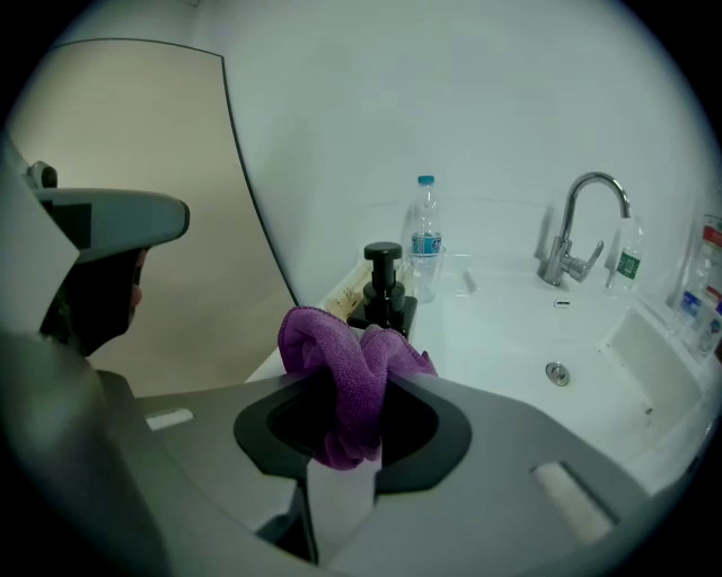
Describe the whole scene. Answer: A gripper holds a purple cloth in front of a white sink with a curved chrome faucet. A black pump dispenser and a clear bottle with a blue cap stand to the left of the basin, and more clear bottles are on the right. The wall behind is plain and pale, with a beige panel on the left.
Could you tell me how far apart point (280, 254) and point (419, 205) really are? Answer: 48.4 centimeters
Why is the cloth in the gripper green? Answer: The cloth in the gripper is purple, not green.
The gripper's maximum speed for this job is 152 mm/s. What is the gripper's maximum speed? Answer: The maximum speed is 152 mm/s.
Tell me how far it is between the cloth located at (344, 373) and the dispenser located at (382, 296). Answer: 10.4 centimeters
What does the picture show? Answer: It shows a gripper holding a cloth beside a white sink with a faucet, a pump dispenser and plastic bottles.
